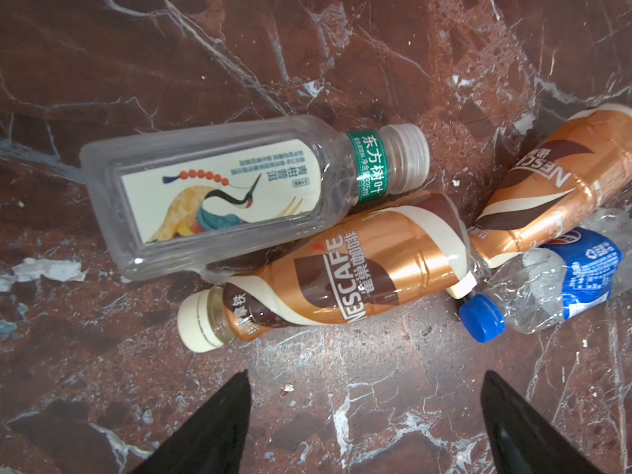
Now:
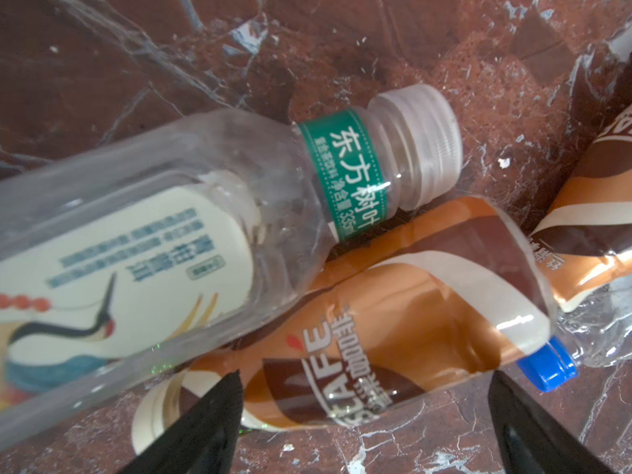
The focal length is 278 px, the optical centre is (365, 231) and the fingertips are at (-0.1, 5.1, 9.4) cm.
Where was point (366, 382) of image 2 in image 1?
[361, 269]
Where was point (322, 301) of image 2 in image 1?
[338, 228]
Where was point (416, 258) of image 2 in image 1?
[397, 208]
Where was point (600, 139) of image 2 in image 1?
[510, 170]
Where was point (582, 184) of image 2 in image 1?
[499, 192]
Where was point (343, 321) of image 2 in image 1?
[351, 235]
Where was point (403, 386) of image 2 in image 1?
[382, 276]
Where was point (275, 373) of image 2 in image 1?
[303, 265]
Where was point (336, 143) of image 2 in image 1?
[364, 141]
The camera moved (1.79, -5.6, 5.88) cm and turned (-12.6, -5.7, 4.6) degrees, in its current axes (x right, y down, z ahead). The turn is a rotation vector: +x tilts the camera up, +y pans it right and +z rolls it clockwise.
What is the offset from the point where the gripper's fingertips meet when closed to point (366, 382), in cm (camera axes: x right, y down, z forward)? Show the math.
In image 1: (361, 269)
Lens distortion: small
Corrected for the turn = (361, 269) rotated by (12.6, 5.7, -4.6) degrees = (389, 207)
Disparity in y = 207 − 382 = -175 px
Pixels from centre = 207 − 231 = -24 px
Depth = (focal length × move down − pixels from centre × move ahead) / disparity = (278 × (-5.6) − (-24) × 5.88) / (-175) = (-1556.8 − (-141.12)) / (-175) = -1415.68 / (-175) = 8.1 cm
Right of the camera ≈ 0.0 cm
Down from the camera ≈ 4.1 cm
From the fingertips = (right, down, depth) − fingertips = (0.0, 4.1, 8.1) − (-0.1, 5.1, 9.4) = (0.1, -1.0, -1.3) cm
Between the fingers? maybe
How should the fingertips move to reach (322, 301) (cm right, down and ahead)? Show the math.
In image 1: (338, 228)
Lens distortion: small
Corrected for the turn = (338, 228) rotated by (12.6, 5.7, -4.6) degrees = (363, 167)
Disparity in y = 167 − 301 = -134 px
Pixels from centre = 167 − 231 = -64 px
Depth = (focal length × move down − pixels from centre × move ahead) / disparity = (278 × (-5.6) − (-64) × 5.88) / (-134) = (-1556.8 − (-376.32)) / (-134) = -1180.48 / (-134) = 8.8 cm
Right of the camera = (x − centre x) × depth / focal length = (322 − 365) × 8.8 / 278 = -1.4 cm
Down from the camera = (y − centre y) × depth / focal length = (301 − 231) × 8.8 / 278 = 2.2 cm
From the fingertips = (right, down, depth) − fingertips = (-1.4, 2.2, 8.8) − (-0.1, 5.1, 9.4) = (-1.3, -2.9, -0.6) cm
Between the fingers? no
